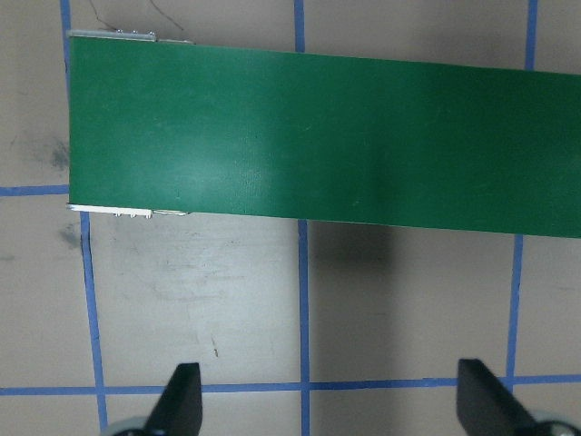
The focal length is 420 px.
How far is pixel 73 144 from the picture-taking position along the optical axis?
385 millimetres

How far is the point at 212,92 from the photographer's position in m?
0.38

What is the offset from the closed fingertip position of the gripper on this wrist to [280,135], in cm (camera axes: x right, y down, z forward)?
(-2.4, -13.4, 22.8)

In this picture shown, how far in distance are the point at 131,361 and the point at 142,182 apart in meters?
0.23

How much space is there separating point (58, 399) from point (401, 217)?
0.45m

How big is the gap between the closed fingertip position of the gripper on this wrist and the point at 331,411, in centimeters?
38.2

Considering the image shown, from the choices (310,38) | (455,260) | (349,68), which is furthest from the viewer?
(455,260)

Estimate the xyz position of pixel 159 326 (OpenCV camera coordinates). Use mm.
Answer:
(-156, 126, 483)

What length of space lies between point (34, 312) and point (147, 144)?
25.8 centimetres

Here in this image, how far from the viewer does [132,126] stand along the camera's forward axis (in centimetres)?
38.4

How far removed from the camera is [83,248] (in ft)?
1.54

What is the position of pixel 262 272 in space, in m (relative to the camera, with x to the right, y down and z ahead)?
(-0.036, 0.063, 0.475)

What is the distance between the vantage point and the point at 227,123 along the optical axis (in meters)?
0.39

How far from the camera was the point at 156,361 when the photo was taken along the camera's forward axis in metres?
0.49

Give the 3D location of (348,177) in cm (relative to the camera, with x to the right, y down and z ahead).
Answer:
(5.0, -3.7, 39.5)

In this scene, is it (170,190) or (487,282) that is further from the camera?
(487,282)

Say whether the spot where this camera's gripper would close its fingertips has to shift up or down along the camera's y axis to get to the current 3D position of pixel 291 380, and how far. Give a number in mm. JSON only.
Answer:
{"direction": "down", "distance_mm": 133}

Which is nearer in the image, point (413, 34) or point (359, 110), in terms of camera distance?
point (359, 110)

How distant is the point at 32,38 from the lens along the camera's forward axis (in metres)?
0.44

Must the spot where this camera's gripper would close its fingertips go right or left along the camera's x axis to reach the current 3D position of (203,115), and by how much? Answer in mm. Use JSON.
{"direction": "left", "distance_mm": 95}

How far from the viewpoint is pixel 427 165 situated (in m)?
0.40

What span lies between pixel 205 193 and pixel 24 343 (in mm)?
299

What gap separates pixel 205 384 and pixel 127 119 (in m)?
0.31

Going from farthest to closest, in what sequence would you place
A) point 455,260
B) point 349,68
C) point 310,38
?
point 455,260 > point 310,38 > point 349,68

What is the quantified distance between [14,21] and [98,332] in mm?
348

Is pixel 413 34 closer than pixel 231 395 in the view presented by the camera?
Yes

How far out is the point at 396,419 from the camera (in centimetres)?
50.1
